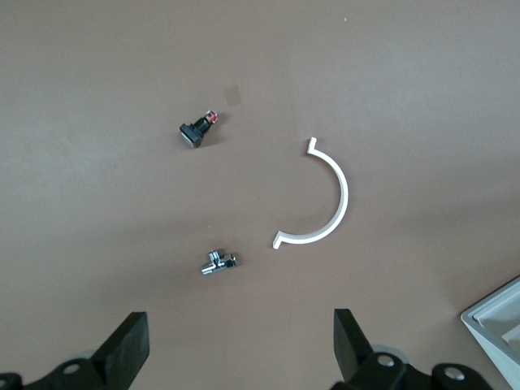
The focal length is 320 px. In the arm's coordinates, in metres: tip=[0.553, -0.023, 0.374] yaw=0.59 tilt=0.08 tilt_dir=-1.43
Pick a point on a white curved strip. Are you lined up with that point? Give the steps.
White curved strip: pixel (282, 237)
Going straight down, the gripper lands at: (263, 200)
Error right in the picture ≈ 0.030 m
Error up in the picture ≈ -0.061 m
Picture right, in the arm's axes = (cos(yaw), sin(yaw)) = (cos(0.59), sin(0.59)) = (0.831, 0.556)
Picture up, in the arm's axes = (-sin(yaw), cos(yaw)) = (-0.556, 0.831)
Move = error right × picture right + error up × picture up = 0.030 × (0.831, 0.556) + (-0.061) × (-0.556, 0.831) = (0.059, -0.034) m
Target = tip + move = (0.553, -0.023) + (0.059, -0.034) = (0.612, -0.057) m
Length of the move = √(0.059² + (-0.034)²) = 0.068 m
Lined up (within 0.02 m)? 0.068 ≥ 0.02, so no
